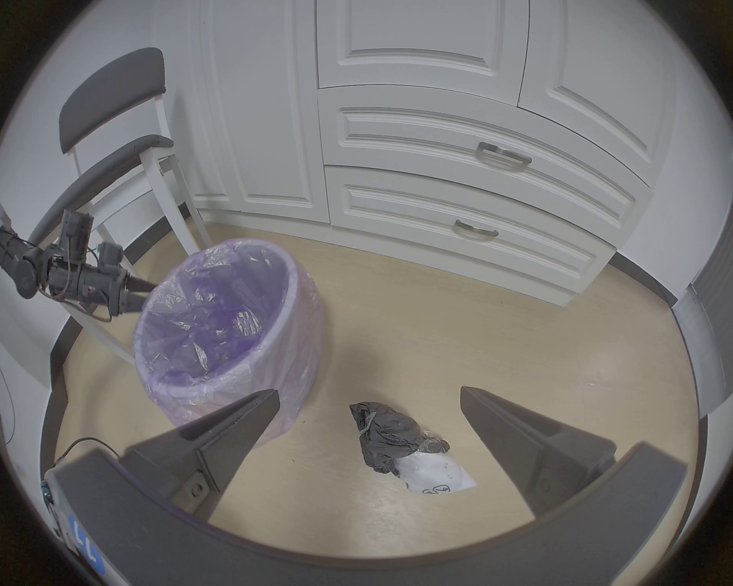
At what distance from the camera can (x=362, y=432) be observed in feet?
0.74

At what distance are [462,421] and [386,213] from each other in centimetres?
49.9

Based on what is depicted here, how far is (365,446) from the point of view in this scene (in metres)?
0.20

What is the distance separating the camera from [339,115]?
335 millimetres

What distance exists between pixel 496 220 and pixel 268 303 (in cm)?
50.1

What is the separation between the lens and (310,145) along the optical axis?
1.343 feet

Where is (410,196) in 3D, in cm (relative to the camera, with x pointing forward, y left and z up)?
(43.4, -10.6, 23.0)

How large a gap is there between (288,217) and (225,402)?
0.61 m

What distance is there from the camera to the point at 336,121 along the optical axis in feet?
1.14

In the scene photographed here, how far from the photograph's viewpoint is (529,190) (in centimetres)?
30.8

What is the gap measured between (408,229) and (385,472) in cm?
53.0

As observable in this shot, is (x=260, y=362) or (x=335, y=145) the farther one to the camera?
(x=335, y=145)

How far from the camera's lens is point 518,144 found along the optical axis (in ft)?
0.84

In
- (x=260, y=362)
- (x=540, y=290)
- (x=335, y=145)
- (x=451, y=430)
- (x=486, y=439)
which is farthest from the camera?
(x=540, y=290)

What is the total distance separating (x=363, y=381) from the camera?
1.213 ft

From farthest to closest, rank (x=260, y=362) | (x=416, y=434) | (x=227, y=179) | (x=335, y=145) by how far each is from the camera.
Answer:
(x=227, y=179) > (x=335, y=145) > (x=416, y=434) > (x=260, y=362)

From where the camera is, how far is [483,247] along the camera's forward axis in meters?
0.45

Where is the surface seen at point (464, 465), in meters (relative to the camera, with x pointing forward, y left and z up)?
(0.258, -0.174, -0.302)

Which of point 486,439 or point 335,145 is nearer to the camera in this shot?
point 486,439

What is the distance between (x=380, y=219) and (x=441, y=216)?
0.16m

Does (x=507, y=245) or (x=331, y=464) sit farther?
(x=507, y=245)

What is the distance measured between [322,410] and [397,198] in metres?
0.49

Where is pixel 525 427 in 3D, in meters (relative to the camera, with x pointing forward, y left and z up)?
(0.048, -0.054, -0.045)
